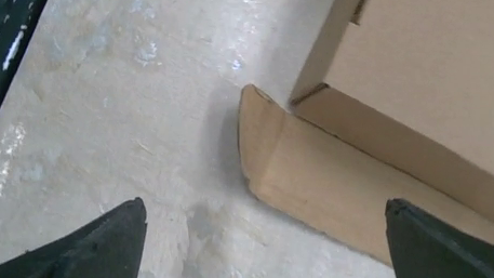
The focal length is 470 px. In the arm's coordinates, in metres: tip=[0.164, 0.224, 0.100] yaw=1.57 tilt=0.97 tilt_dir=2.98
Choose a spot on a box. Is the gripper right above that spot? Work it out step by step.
Box: pixel (456, 81)
Where the gripper would land: (223, 226)
Error right in the image ≈ 0.097 m
Error up in the image ≈ 0.063 m
Image right, in the arm's axes = (cos(yaw), sin(yaw)) = (cos(1.57), sin(1.57)) = (0.001, 1.000)
Image up, in the arm's axes = (-sin(yaw), cos(yaw)) = (-1.000, 0.001)
Move = error right × image right + error up × image up = 0.097 × (0.001, 1.000) + 0.063 × (-1.000, 0.001) = (-0.063, 0.097) m
Target = tip + move = (0.164, 0.224) + (-0.063, 0.097) = (0.101, 0.321) m
Distance to move = √((-0.063)² + 0.097²) = 0.116 m
Lined up (within 0.02 m)? 0.116 ≥ 0.02, so no
